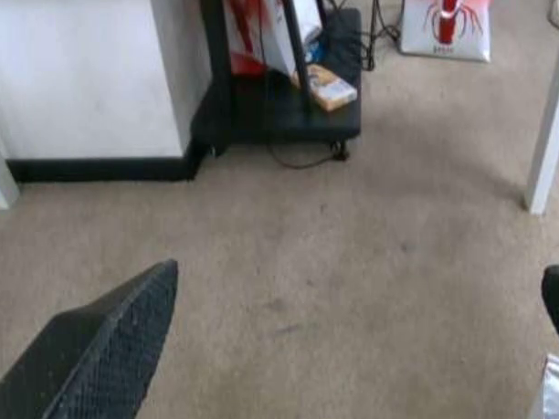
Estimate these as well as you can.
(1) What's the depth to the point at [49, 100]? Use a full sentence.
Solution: The point at [49, 100] has a depth from the camera of 41.5 inches.
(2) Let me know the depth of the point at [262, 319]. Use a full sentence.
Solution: The distance from the camera to the point at [262, 319] is 30.8 inches.
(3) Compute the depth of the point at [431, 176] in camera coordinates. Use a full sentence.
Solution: The point at [431, 176] lies at roughly 40.1 inches from the camera.
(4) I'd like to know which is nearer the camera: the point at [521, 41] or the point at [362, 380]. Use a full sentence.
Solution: The point at [521, 41] and the point at [362, 380] differ in depth, and the closer of them is the point at [362, 380].
